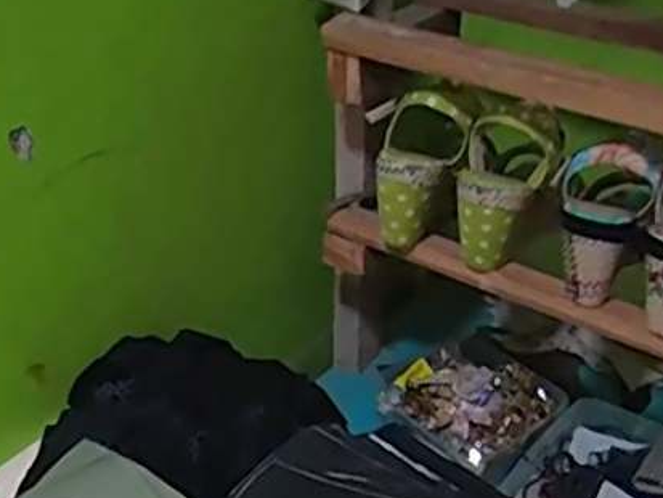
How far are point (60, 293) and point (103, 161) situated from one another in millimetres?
118

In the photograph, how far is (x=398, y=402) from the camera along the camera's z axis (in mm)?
973

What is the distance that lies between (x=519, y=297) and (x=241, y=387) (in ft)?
0.87

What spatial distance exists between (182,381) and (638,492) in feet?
1.41

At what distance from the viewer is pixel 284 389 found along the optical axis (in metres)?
0.80

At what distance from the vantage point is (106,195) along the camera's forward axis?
0.80 metres

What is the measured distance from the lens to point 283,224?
108.0 centimetres

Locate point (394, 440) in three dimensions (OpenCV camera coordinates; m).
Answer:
(0.053, 0.161, 0.778)

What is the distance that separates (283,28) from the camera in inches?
37.55

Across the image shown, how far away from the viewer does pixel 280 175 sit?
1057 mm

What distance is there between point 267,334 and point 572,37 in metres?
0.48

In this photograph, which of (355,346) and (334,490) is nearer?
(334,490)

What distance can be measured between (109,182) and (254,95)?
0.25 m

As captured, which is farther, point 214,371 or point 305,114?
point 305,114

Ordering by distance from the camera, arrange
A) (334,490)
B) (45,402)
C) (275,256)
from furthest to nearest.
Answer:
(275,256) → (45,402) → (334,490)

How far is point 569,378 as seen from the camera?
3.819ft

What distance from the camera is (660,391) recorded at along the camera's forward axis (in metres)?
1.12

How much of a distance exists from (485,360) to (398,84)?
12.86 inches

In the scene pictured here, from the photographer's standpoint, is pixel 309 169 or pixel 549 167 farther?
pixel 309 169

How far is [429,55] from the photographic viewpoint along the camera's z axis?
77.5 cm

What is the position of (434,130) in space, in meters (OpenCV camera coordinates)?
(0.105, -0.121, 0.960)

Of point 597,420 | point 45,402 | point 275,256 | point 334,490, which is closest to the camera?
point 334,490

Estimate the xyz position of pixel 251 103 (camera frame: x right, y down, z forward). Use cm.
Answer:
(-8.5, -15.4, 99.7)
